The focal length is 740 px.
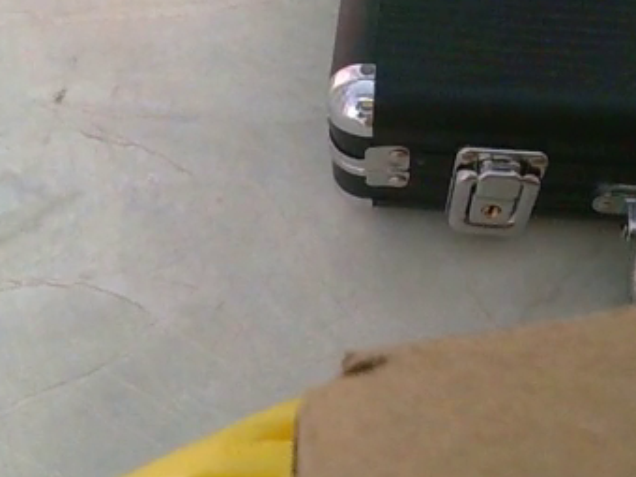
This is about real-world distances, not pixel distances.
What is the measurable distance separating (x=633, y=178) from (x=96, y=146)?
0.632ft

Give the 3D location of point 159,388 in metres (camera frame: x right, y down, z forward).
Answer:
(-0.049, 0.046, 0.237)

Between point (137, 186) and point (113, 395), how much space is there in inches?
3.05

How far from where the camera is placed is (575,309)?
0.240 metres

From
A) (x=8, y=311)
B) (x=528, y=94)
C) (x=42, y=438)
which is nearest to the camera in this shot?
(x=528, y=94)

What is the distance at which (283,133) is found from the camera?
11.06 inches

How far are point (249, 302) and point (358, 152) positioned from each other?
0.064 m

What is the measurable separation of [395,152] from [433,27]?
0.040 metres

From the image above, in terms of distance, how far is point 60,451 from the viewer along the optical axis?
22.9 cm

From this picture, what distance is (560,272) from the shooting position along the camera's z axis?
246 millimetres

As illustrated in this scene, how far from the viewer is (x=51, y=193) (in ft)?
0.901

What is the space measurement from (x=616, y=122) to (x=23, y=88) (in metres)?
0.230

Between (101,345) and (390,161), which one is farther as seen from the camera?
(101,345)

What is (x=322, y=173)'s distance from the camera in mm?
271

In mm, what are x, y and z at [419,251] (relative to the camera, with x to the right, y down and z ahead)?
(35, 4, 253)

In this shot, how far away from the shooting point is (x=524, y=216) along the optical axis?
22.9cm

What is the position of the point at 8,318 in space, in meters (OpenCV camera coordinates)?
(-0.103, 0.026, 0.251)

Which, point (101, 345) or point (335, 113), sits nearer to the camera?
point (335, 113)

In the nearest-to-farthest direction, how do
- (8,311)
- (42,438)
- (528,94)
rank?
(528,94), (42,438), (8,311)

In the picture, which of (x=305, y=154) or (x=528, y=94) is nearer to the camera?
(x=528, y=94)

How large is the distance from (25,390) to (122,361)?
0.031 meters

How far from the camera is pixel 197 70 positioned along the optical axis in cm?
29.9

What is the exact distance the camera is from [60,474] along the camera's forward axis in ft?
0.742
